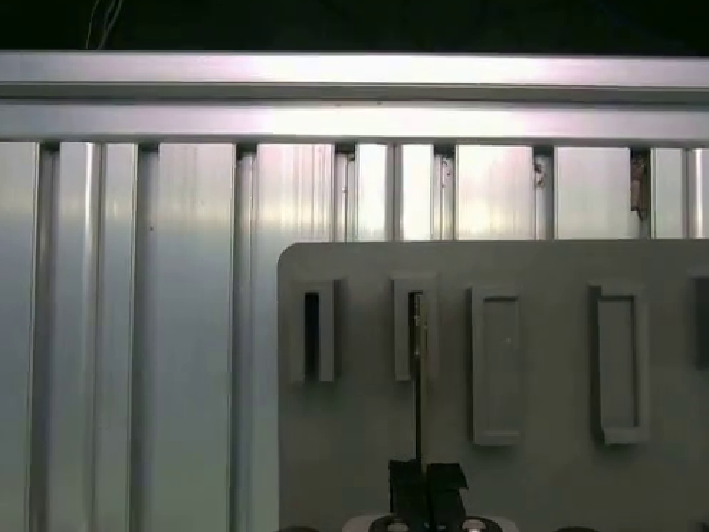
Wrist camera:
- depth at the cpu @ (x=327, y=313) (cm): can't see any cpu
- tabletop (x, y): (x=102, y=345)
